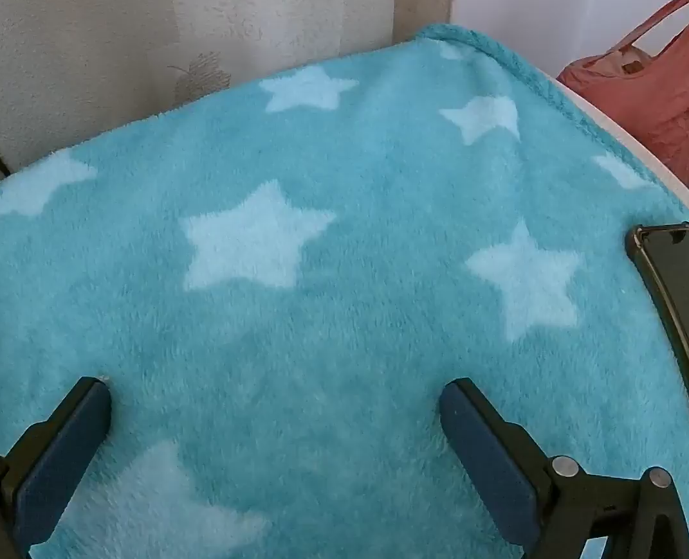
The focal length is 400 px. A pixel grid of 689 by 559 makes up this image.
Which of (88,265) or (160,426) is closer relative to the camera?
(160,426)

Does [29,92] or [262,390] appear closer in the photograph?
[262,390]

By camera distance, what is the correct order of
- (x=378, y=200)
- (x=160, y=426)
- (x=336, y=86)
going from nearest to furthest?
1. (x=160, y=426)
2. (x=378, y=200)
3. (x=336, y=86)

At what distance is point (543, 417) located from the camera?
0.101 m

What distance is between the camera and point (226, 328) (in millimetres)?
107

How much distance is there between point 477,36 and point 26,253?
309 mm

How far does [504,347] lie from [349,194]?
0.079 metres

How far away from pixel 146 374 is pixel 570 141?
235mm

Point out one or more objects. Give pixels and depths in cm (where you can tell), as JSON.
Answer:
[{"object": "red bag", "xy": [668, 79]}, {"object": "blanket", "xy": [282, 273], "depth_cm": 12.1}]

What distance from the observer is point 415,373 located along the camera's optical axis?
106 mm

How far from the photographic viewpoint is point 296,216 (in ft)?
0.450

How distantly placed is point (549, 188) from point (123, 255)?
0.596 ft

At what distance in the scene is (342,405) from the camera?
3.87 inches

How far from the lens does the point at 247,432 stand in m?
0.091

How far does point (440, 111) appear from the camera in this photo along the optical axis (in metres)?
0.196

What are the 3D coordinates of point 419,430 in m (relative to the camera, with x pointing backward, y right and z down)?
(-0.097, 0.021, 0.039)

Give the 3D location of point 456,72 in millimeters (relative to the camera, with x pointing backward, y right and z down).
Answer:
(-228, 78, -133)

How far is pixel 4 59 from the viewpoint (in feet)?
0.433
